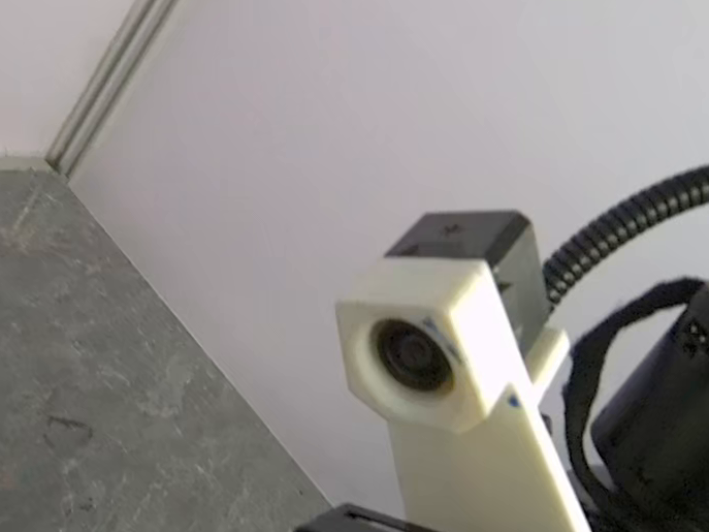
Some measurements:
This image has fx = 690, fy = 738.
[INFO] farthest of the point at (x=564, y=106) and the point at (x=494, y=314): point at (x=564, y=106)
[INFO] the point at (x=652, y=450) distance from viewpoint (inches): 9
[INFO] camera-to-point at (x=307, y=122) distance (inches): 30
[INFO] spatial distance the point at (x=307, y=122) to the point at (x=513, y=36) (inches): 9
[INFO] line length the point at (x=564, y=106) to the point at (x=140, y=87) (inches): 18
